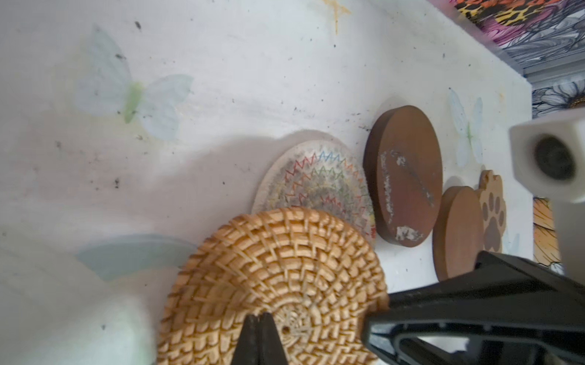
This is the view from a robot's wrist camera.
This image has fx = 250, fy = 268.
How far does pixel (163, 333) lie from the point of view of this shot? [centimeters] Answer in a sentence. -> It's 9.0 centimeters away.
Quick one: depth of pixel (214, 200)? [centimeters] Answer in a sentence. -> That's 11.7 centimeters.
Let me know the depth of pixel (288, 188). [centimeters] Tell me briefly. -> 14.0 centimeters, roughly.
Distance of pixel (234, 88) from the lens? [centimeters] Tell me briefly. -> Roughly 12.5 centimeters from the viewpoint.
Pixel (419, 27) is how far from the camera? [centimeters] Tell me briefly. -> Close to 25.9 centimeters.
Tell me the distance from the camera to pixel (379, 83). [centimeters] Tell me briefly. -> Depth: 21.3 centimeters.
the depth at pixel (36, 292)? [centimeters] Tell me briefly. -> About 7.3 centimeters.
